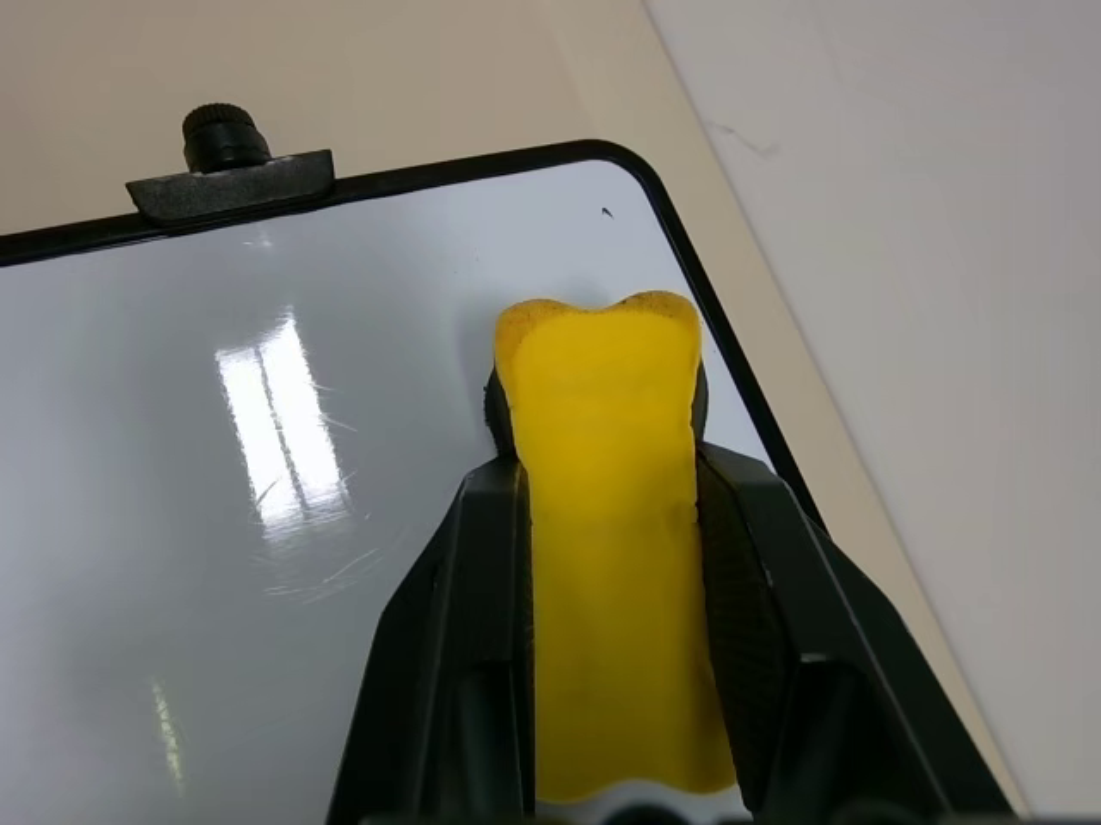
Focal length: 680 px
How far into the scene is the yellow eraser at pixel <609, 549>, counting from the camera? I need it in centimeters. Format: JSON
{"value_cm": 8.9}
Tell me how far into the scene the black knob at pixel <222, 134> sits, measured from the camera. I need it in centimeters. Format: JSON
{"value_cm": 10.3}
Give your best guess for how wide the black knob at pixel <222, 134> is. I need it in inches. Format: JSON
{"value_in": 0.4}
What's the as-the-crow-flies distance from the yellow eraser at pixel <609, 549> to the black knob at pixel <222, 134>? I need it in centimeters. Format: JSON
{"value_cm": 8.5}
